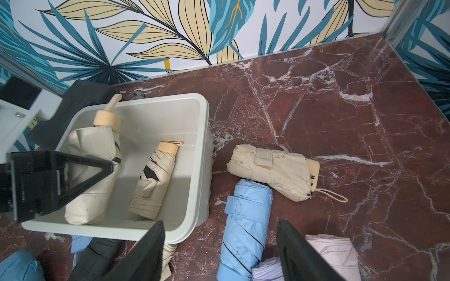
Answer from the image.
> Would the light blue umbrella at [247, 209] come within reach after the fingertips travel 41 centimeters straight toward it?
A. No B. Yes
B
> Name the horizontal side of the gripper, as seen in the picture, where the beige umbrella at [285, 170] is.
A. left B. right
B
> Does a forward translation of 40 centimeters carry the gripper's fingertips past the point level with the beige umbrella at [285, 170]?
A. No B. Yes
B
